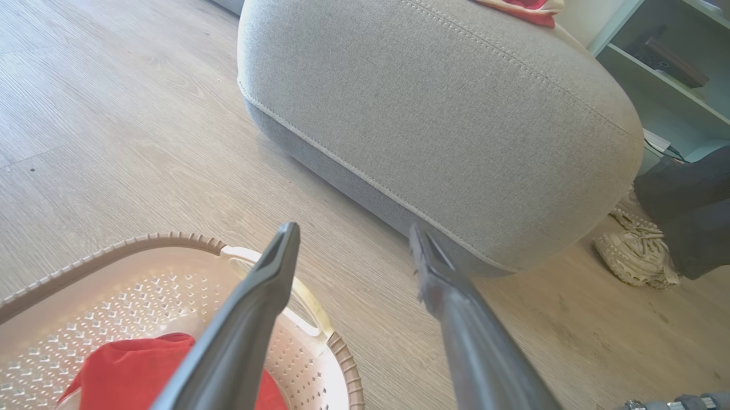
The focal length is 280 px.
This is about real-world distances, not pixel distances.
The direct distance between point (174,310) and point (626,57) works out to 169.6 cm.
The depth offset of point (359,346) relative to point (174,310) is 11.9 cm.
Checking point (435,164) against point (626,57), the one with less depth is point (435,164).
From the look of it, point (163,24) is 73.4 cm from the camera.
Of point (551,69) and point (100,335), the camera is farther from point (551,69).
The Euclidean distance from point (435,164) to point (100,335) measures 36.8 cm.
